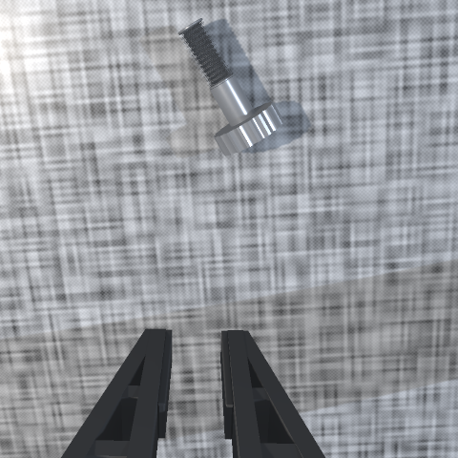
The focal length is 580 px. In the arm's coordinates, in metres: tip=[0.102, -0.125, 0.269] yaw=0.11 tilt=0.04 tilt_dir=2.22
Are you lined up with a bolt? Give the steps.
Bolt: at (230, 96)
Spot straight below the gripper: (208, 148)
Offset right in the picture: about 0.012 m
Offset up in the picture: about 0.032 m
Picture right, in the arm's axes = (cos(yaw), sin(yaw)) = (cos(0.11), sin(0.11)) = (0.994, 0.110)
Picture up, in the arm's axes = (-sin(yaw), cos(yaw)) = (-0.110, 0.994)
Move = offset right * picture right + offset up * picture up = 0.012 * (0.994, 0.110) + 0.032 * (-0.110, 0.994) = (0.008, 0.033) m
Target = tip + move = (0.102, -0.125) + (0.008, 0.033) = (0.110, -0.092) m
Length of the move = sqrt(0.008^2 + 0.033^2) = 0.034 m
Lined up (within 0.02 m)? 0.034 >= 0.02, so no
